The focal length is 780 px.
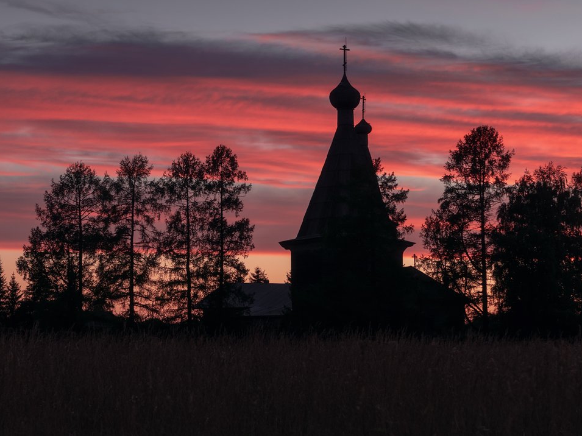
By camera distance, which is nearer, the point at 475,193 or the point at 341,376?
the point at 341,376

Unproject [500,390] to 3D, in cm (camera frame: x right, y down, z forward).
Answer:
(212, 174, 791)

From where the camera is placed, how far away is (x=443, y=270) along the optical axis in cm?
3403

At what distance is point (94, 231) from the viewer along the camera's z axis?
3932 centimetres

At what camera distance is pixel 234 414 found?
24.7 ft

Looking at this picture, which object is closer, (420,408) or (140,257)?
(420,408)

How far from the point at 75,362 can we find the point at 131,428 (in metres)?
2.81

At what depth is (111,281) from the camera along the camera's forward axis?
125 feet

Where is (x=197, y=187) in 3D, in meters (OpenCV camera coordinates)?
(-4.65, -1.50, 38.59)

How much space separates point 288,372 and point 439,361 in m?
1.84

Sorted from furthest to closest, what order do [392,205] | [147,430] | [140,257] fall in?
[140,257] > [392,205] > [147,430]

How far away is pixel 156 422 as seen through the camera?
7239mm

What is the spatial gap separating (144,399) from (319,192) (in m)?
29.6

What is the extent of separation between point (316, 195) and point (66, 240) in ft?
42.9

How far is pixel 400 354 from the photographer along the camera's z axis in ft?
31.8

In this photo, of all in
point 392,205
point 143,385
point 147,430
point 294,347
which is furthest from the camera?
point 392,205

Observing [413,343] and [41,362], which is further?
[413,343]

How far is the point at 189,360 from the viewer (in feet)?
32.1

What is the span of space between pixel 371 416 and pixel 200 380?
7.40 feet

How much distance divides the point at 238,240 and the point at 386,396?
3057 centimetres

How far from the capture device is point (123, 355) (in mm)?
10086

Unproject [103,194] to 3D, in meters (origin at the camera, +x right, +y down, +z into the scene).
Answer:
(-9.61, -1.21, 39.70)

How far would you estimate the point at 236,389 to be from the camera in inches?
322
